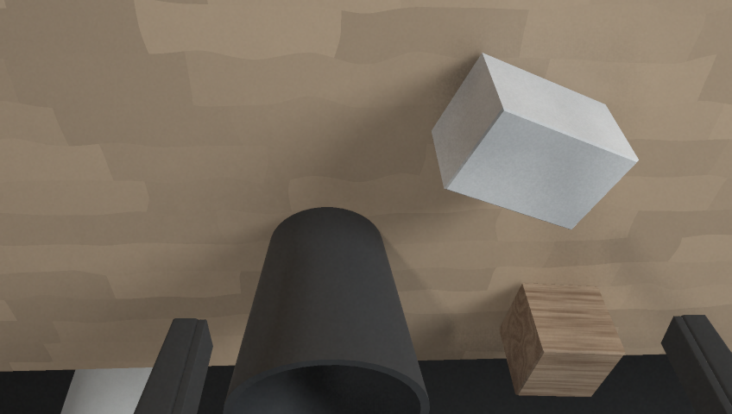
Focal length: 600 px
1. Checking: how far is the spot at pixel (13, 66) from my camera right now (cm)?
18.7 centimeters.
2. The block at pixel (529, 144) — depth (cm)?
17.8 centimeters.
3. The cup at pixel (326, 321) to the block at pixel (529, 144), how far (cm)?
8.2 centimeters.
4. Give the depth of the spot at pixel (700, 219) relative to the camera. [cm]
25.2 centimeters.
